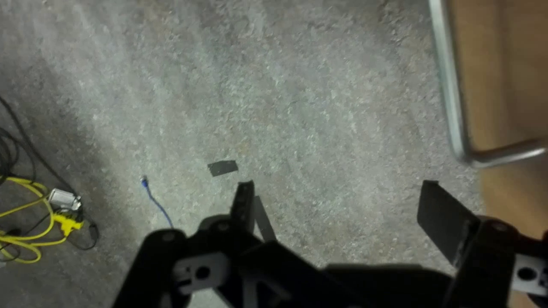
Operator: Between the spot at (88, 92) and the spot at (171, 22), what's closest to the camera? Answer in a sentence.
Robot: The closer one is the spot at (171, 22).
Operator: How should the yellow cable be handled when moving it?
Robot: Lift it gently and work it free of the neighbouring cords without yanking on it.
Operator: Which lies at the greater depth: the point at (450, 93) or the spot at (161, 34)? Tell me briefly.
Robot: Probably the spot at (161, 34).
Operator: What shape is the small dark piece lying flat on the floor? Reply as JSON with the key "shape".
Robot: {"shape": "roughly rectangular"}
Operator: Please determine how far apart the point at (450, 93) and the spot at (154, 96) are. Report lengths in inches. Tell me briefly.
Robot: About 39.1 inches apart.
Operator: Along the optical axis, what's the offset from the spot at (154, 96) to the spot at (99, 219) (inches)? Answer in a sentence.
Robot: The gap is 10.6 inches.
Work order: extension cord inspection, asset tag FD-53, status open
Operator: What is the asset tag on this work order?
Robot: The asset tag is FD-53.
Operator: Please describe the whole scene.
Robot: The camera looks down at a mottled grey floor, with dark gripper parts along the bottom edge. Yellow and black cables lie in a tangle on the left, and a blue cable end and a small dark strip are near the middle. On the right is a brown surface bordered by a curved metal bar.
